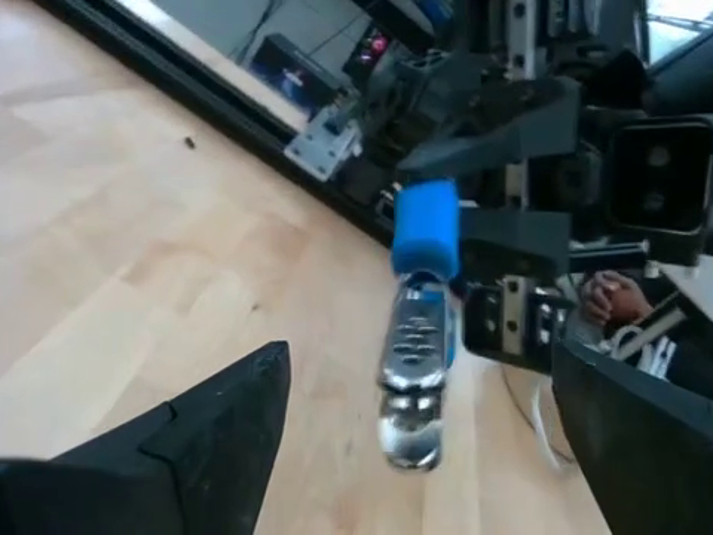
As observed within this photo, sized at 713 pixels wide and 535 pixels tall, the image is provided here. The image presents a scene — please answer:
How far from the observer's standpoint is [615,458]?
0.265 ft

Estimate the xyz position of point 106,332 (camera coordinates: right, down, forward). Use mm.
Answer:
(-133, 34, 258)

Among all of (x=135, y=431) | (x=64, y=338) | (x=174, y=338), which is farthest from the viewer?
(x=174, y=338)

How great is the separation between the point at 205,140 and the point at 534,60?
1.086 ft

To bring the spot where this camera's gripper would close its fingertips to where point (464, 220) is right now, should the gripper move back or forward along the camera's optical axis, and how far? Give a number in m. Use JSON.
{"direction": "forward", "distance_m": 0.072}

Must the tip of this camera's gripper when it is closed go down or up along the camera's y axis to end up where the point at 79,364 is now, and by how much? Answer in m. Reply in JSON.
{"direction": "down", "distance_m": 0.028}

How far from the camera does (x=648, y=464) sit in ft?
0.238

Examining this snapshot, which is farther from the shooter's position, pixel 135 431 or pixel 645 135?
pixel 645 135

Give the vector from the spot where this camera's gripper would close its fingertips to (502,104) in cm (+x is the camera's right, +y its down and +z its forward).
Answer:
(4.5, -8.5, 8.2)

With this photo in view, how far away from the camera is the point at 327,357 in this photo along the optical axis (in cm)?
34.1

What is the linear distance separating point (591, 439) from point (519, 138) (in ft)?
0.395

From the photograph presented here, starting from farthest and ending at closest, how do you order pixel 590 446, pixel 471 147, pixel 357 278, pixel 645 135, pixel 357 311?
pixel 357 278 > pixel 357 311 > pixel 645 135 > pixel 471 147 > pixel 590 446

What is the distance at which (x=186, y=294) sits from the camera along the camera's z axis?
0.308 m

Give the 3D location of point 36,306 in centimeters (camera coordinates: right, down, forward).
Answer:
(-16.1, 2.0, 24.6)

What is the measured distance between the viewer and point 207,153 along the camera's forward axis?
435 millimetres

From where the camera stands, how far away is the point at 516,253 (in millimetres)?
198

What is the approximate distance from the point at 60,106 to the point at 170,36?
210mm

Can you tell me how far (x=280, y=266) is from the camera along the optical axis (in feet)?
1.256

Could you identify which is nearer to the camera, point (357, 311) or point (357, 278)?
point (357, 311)

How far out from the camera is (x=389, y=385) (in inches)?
4.03

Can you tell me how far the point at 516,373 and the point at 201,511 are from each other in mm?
428

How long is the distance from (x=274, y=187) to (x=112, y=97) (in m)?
0.153

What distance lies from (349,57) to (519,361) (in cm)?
343.6

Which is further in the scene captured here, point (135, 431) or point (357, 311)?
point (357, 311)

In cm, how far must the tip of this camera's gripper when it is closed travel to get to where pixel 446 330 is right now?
1.1

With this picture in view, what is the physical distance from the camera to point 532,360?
0.225 meters

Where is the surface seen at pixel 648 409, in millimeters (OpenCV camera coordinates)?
(45, 22, 72)
